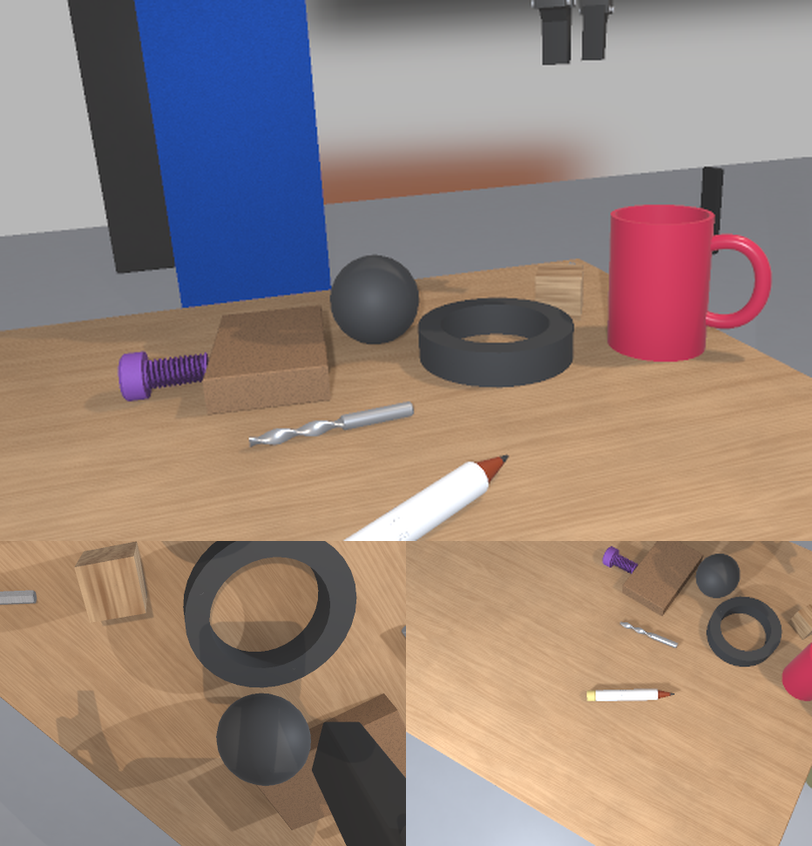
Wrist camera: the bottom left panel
Robot self-check: advance 20 centimetres in gripper direction; still short of the ball seen at column 263, row 739? Write 1 for yes and 0 for no.
0

Along the gripper's pointing direction, would the block seen at column 112, row 582 lie beyond a 8 centimetres advance? Write 1 for yes and 0 for no.
1

Which way, and how far, should the hand shift sideways to be centered on the roll of tape seen at column 305, row 644 (centimetres)? Round it. Just the number. Positive means right.
11

The block seen at column 112, row 582 is to the right of the end effector, true? Write 1 for yes and 0 for no.
0

Right or left: which way to slide the gripper toward the ball seen at column 263, row 739?
right

Still short of the roll of tape seen at column 305, row 644 after the jaws advance 30 centimetres straight ahead? Write 1 for yes and 0 for no.
0

